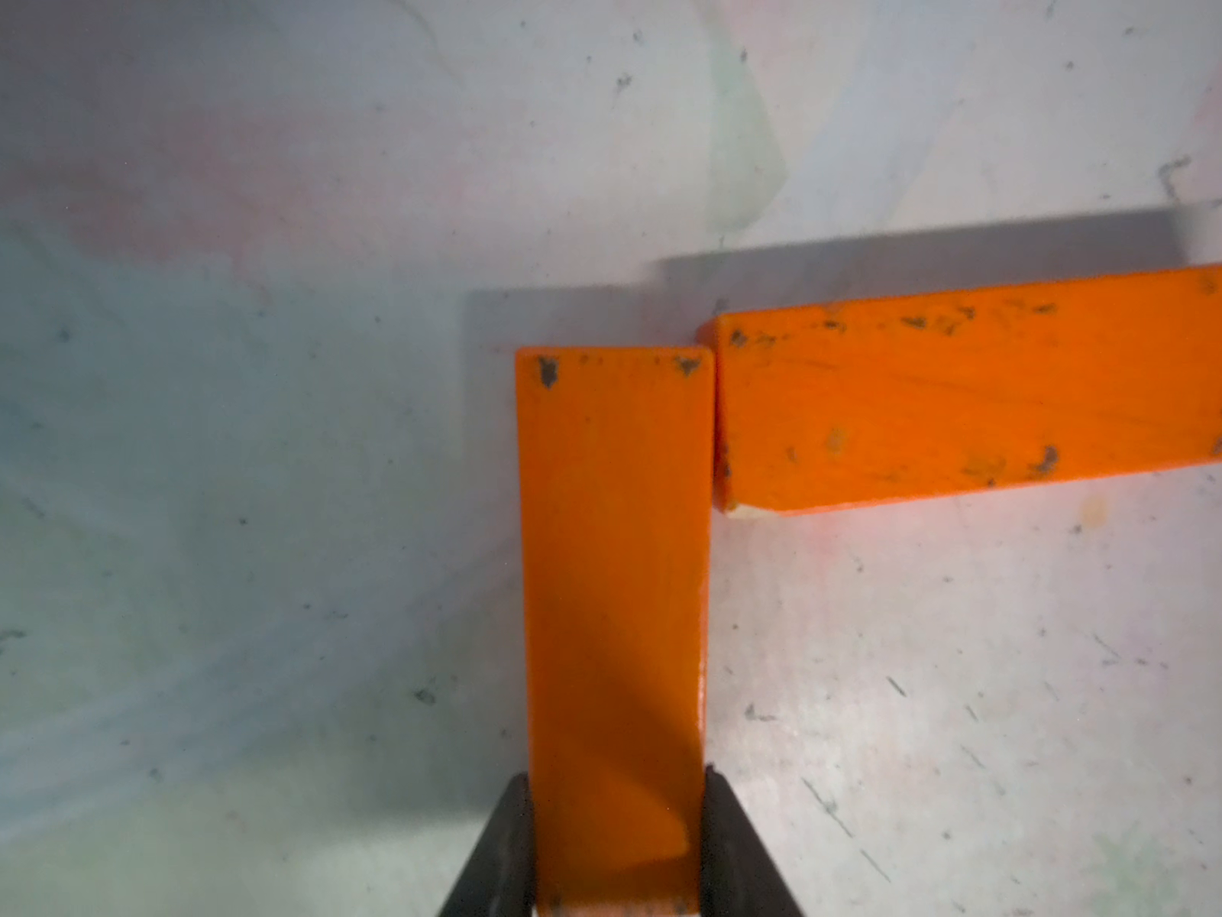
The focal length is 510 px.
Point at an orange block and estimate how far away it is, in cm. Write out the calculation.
Location: (940, 393)
Endpoints: (995, 288), (1015, 484)
Size in pixels = √((1015 - 995)² + (484 - 288)²) = 197 px
Physical size ≈ 2.8 cm
Depth = focal length · physical size / size in pixels = 510 · 2.8 / 197 = 7.2 cm
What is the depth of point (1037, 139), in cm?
8.3
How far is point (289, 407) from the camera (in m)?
0.083
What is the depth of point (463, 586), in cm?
9.0
